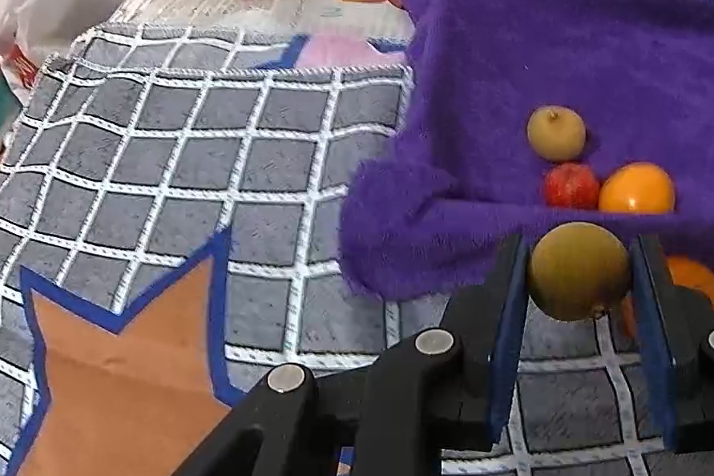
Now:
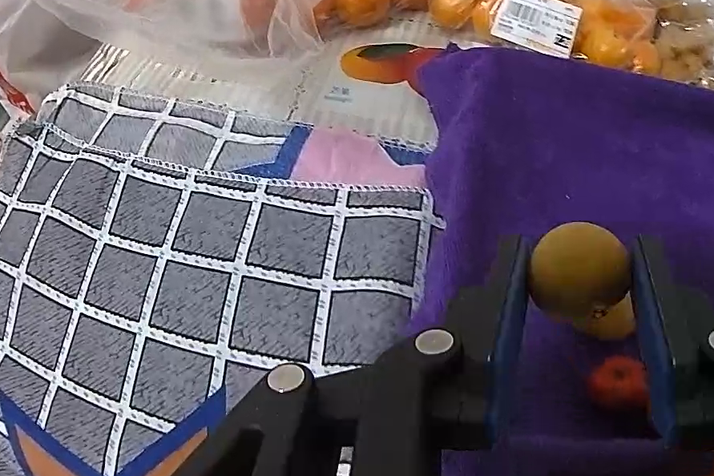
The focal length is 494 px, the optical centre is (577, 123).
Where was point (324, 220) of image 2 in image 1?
[321, 94]
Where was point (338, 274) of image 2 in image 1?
[334, 127]
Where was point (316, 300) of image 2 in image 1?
[315, 147]
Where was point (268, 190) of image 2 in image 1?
[274, 78]
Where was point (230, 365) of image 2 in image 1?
[238, 204]
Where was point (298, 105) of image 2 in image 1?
[298, 22]
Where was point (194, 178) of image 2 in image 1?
[211, 78]
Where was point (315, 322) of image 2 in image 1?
[313, 162]
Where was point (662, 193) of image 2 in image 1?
[610, 65]
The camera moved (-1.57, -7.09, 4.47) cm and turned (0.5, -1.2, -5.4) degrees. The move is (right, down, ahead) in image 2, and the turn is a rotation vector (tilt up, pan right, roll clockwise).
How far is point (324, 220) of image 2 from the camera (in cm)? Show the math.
Match in image 1: (321, 94)
Lens distortion: too large to triangulate
Depth ≈ 20.2 cm
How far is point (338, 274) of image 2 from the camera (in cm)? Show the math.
Match in image 1: (334, 127)
Lens distortion: too large to triangulate
Depth ≈ 18.5 cm
